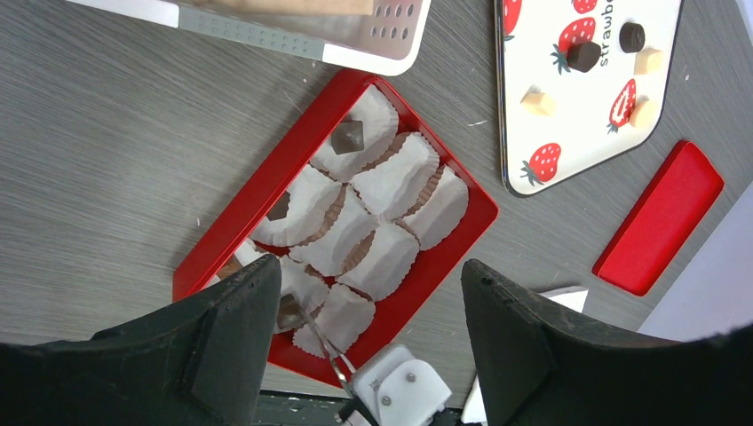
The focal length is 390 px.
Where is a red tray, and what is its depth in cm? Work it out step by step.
Location: (683, 190)
Edge pixels: (617, 286), (706, 157)
Size in pixels = √((706 − 617)² + (286 − 157)²) = 157 px
Actual size ≈ 25.7 cm
Distance from the camera = focal length × actual size / size in pixels = 390 × 25.7 / 157 = 63.8 cm
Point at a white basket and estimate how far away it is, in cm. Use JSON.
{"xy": [344, 48], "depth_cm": 23.7}
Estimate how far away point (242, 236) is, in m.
0.284
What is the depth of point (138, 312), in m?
0.335
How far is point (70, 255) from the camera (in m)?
0.293
